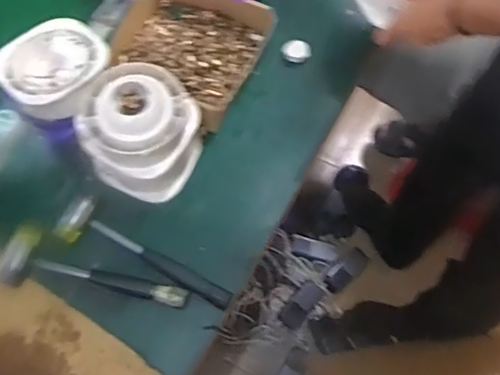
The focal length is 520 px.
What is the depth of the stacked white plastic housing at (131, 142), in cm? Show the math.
Edge pixels: (139, 62), (140, 200)
True size across the line of sight ≈ 18.6 cm
Size in the image = √((140 - 139)² + (200 - 62)²) = 138 px
Distance = focal length × true size / size in the image = 520 × 18.6 / 138 = 70.1 cm
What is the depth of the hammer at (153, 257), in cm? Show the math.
Edge pixels: (60, 217), (233, 295)
True size across the line of sight ≈ 25.5 cm
Size in the image = √((233 - 60)² + (295 - 217)²) = 190 px
Distance = focal length × true size / size in the image = 520 × 25.5 / 190 = 69.8 cm
